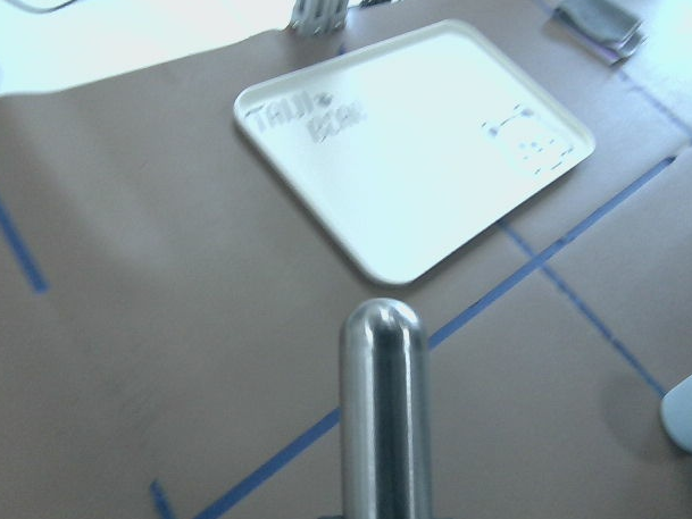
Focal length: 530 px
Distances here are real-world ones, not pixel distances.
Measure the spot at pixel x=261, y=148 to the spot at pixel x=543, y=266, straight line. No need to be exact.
31 cm.

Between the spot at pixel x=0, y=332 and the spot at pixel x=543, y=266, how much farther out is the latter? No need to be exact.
16 cm.

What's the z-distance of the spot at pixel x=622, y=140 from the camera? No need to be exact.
70 cm.

